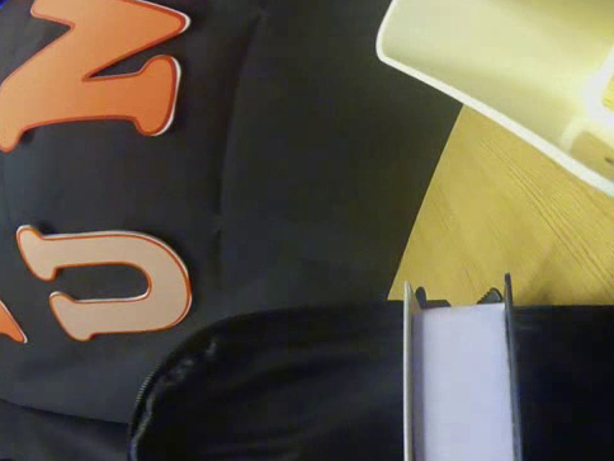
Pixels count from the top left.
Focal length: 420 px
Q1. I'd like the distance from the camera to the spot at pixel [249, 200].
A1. 0.595 m

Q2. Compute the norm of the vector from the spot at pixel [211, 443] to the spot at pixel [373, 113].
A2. 0.485 m

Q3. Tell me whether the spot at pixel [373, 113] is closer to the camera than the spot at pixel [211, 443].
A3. No

